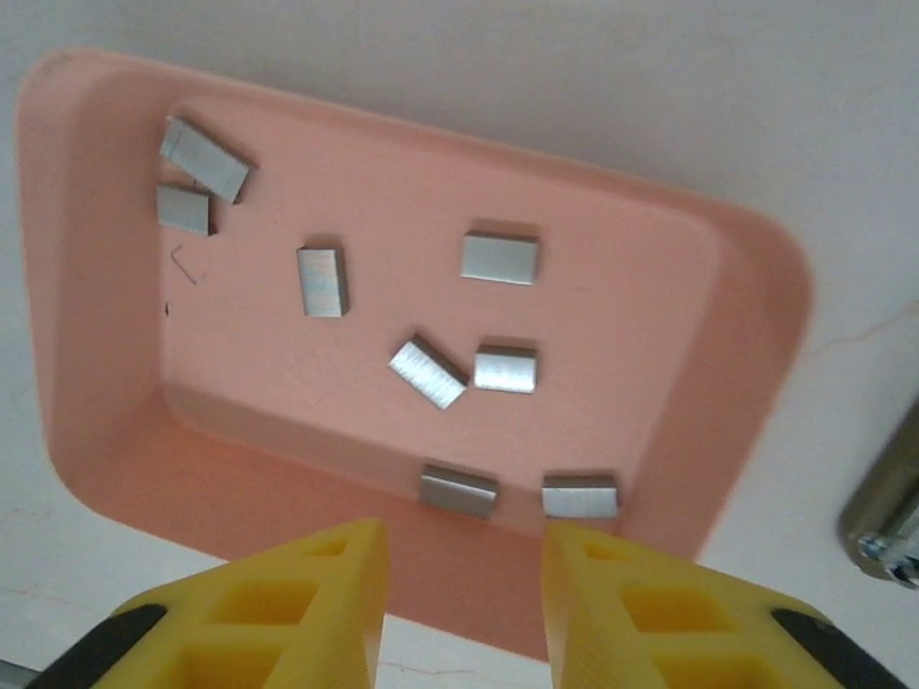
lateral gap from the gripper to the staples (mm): left by 11
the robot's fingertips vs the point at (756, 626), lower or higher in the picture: higher
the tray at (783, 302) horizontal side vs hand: right
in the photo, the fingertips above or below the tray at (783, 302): below
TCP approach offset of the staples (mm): 81
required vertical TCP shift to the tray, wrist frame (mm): up by 27
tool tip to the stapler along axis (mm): 54
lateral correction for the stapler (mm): right by 121
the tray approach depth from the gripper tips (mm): 41
